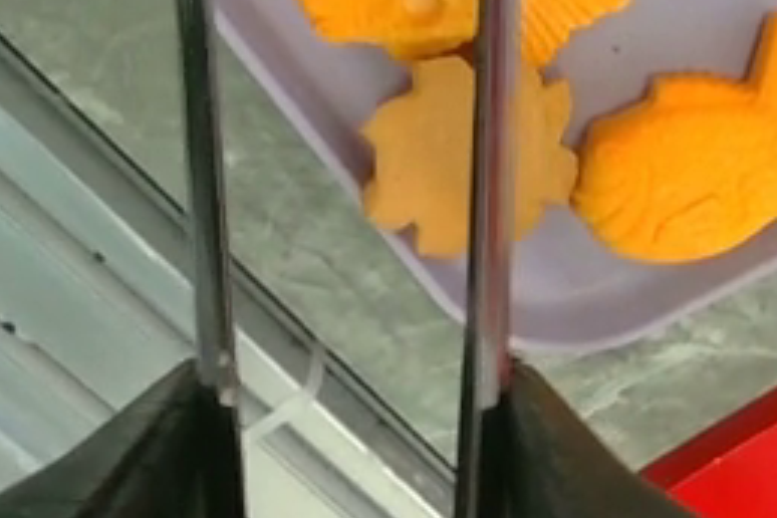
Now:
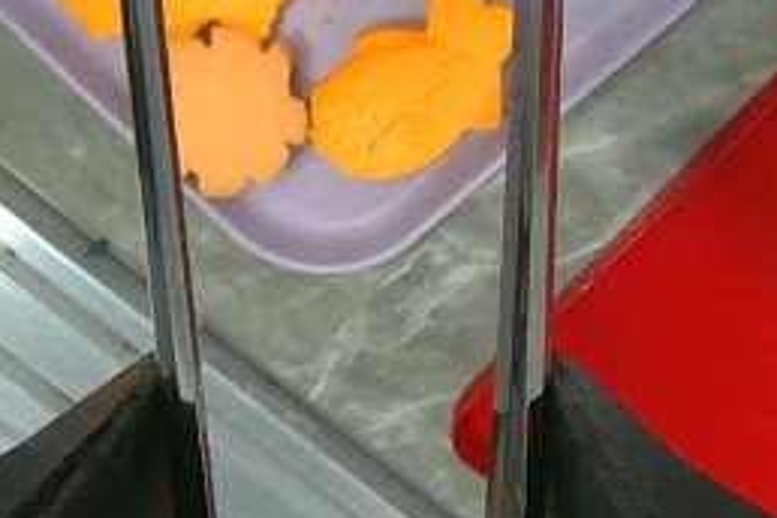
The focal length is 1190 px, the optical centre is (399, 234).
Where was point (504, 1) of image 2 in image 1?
out of view
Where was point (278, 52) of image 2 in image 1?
[564, 89]
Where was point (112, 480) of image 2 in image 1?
on the gripper
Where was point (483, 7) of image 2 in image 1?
out of view
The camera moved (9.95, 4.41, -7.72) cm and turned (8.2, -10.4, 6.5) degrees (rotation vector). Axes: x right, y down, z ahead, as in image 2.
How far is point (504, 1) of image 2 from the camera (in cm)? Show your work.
In image 1: out of view, so can't triangulate
Depth by eye ~ 29.3 cm
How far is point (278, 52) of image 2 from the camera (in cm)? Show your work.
In image 1: (564, 89)
Lens distortion: small
With the camera's turn undone = (564, 89) rotated by (-8.2, 10.4, -6.5) degrees = (781, 227)
Parallax in x = 781 - 278 = 503 px
Pixels from centre = 781 - 399 = 382 px
Depth = (focal length * move right - pixels from centre * move ahead) / parallax = (1190 * 9.95 - 382 * (-7.72)) / 503 = (11840.5 - (-2949.04)) / 503 = 14789.54 / 503 = 29.4 cm
